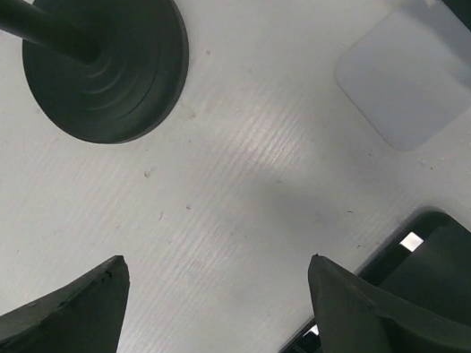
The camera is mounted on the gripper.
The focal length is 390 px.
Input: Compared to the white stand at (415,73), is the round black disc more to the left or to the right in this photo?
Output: left
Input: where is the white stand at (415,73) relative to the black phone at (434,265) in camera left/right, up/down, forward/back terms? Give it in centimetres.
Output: left 2 cm / up 11 cm / back 1 cm
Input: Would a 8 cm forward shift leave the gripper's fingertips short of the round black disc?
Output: yep
